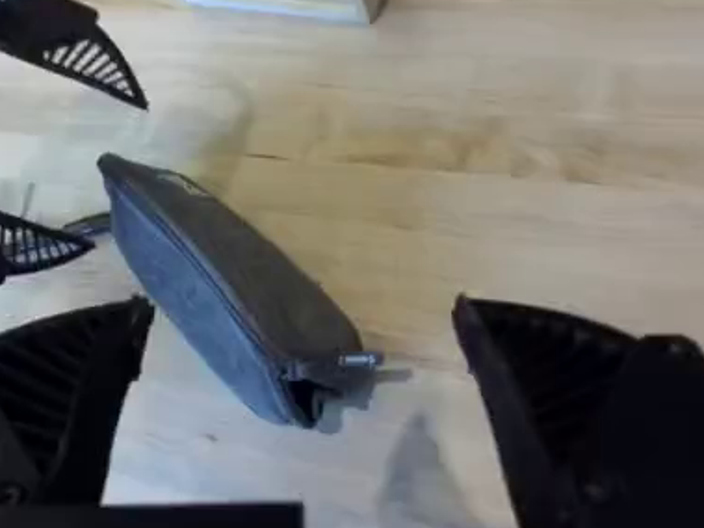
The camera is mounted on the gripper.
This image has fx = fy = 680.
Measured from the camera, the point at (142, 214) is 42cm away.
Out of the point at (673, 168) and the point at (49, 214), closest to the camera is the point at (673, 168).
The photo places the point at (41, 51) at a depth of 38cm.
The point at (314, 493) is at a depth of 43cm.
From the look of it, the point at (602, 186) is 45cm from the camera.
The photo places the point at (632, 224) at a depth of 44cm.
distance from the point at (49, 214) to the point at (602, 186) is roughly 43cm
